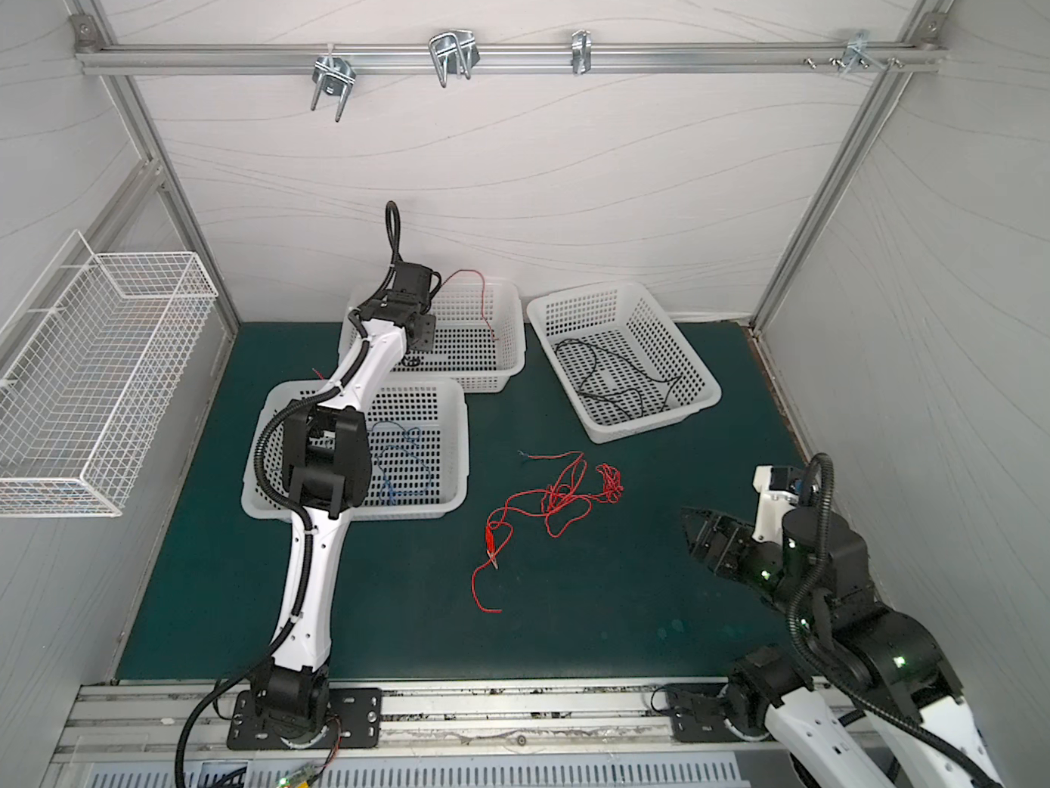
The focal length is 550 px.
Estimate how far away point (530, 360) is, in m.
1.06
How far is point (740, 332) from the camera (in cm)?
124.5
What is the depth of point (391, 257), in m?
0.87
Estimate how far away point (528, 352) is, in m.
1.06
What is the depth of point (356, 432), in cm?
62.6
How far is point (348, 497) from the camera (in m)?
0.65
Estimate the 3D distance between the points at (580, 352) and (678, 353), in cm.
20.2
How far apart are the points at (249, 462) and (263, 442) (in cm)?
36.2
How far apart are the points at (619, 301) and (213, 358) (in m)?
0.89
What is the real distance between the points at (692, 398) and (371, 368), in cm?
64.5
